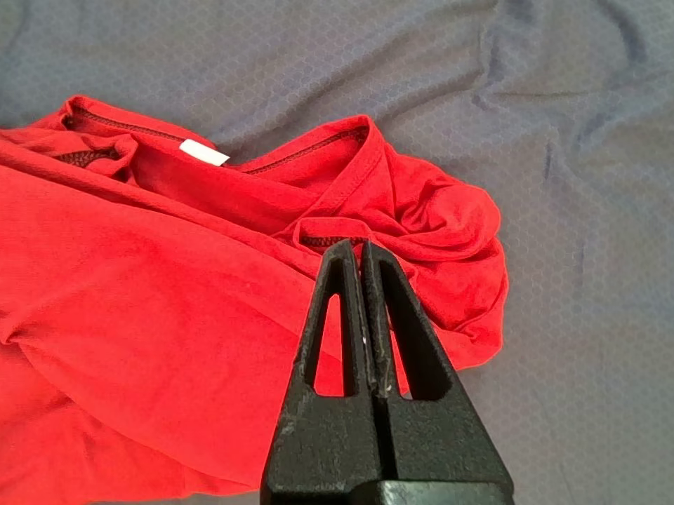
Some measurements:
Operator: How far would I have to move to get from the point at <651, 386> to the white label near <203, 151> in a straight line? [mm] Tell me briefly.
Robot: I get 350 millimeters.
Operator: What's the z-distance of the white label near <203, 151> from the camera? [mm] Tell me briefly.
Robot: Approximately 295 millimeters.
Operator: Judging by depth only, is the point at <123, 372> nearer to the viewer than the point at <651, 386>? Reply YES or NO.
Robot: YES
